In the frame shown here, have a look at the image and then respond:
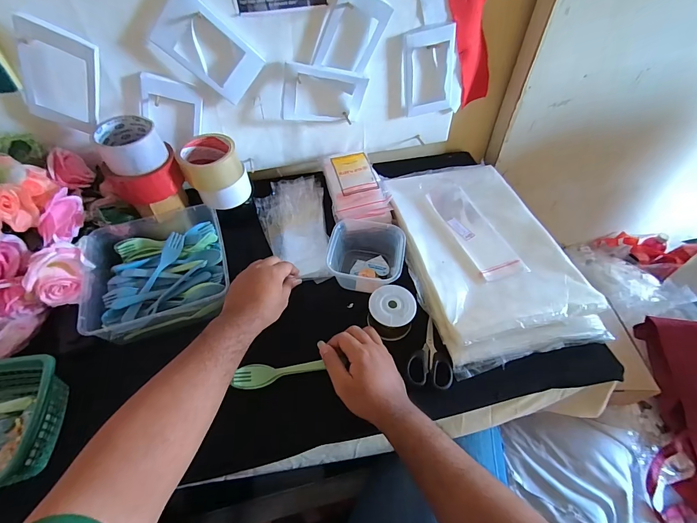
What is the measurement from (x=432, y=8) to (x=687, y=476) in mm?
1173

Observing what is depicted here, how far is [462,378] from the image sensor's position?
473 millimetres

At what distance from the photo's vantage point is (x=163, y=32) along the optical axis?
0.49 m

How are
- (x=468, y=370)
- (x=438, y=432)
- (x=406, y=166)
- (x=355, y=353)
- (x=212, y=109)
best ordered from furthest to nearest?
1. (x=406, y=166)
2. (x=212, y=109)
3. (x=468, y=370)
4. (x=355, y=353)
5. (x=438, y=432)

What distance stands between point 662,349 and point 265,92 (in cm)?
113.2

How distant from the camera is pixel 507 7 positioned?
64.7 centimetres

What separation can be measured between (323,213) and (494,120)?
45.4cm

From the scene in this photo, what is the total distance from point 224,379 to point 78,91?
0.48 m

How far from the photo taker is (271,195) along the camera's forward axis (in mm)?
659

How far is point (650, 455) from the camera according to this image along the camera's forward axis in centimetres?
82.4

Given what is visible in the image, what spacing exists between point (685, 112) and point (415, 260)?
1048 mm

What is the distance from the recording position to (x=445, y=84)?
0.64 metres

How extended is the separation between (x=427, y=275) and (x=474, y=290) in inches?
2.94

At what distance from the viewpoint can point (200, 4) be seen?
47.3 cm

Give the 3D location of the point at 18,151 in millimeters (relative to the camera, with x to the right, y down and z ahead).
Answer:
(-476, -158, 491)

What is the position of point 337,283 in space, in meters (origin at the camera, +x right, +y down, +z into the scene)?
(-0.018, 0.037, 0.562)

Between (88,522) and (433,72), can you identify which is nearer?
(88,522)

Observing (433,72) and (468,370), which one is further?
(433,72)

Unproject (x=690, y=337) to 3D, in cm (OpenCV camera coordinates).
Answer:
(87.3, 19.4, 86.9)

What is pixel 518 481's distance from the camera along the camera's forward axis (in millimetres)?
801

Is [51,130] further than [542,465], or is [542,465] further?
[542,465]

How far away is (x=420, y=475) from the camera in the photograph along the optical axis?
364mm

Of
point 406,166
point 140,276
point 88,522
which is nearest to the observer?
point 88,522
